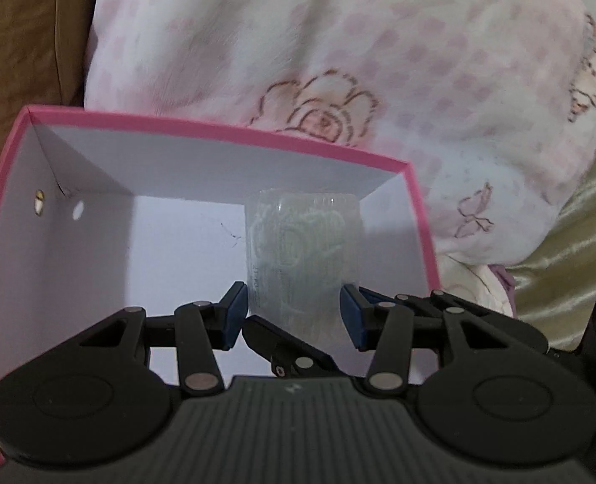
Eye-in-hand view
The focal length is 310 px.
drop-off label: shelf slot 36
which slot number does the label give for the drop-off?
slot 36
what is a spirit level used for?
it checks whether a surface is perfectly horizontal or vertical.
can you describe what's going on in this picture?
a black gripper is holding a see-through object over an open white box with a pink rim, next to some pale flowery fabric.
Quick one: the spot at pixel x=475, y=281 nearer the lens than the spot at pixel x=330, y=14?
No
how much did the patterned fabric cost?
can't tell from the photo
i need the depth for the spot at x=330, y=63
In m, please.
0.197
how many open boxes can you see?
just one
